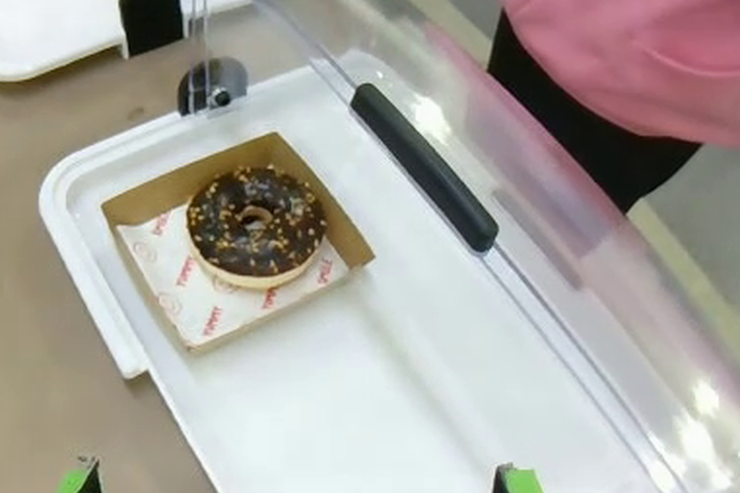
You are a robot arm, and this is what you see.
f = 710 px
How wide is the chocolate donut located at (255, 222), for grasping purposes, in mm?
Approx. 94 mm
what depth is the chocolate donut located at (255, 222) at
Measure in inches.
Approx. 18.8 in
